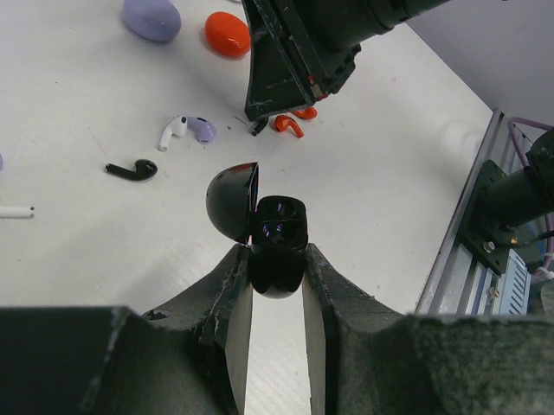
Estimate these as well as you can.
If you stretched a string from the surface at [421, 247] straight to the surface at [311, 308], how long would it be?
28.1 cm
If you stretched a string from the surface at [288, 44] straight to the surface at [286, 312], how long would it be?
18.6 cm
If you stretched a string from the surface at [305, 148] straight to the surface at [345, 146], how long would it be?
5.6 cm
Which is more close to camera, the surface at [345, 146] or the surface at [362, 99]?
The surface at [345, 146]
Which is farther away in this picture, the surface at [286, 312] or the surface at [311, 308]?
The surface at [286, 312]
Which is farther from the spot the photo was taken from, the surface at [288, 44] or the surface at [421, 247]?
The surface at [421, 247]
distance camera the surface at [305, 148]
33.3 cm
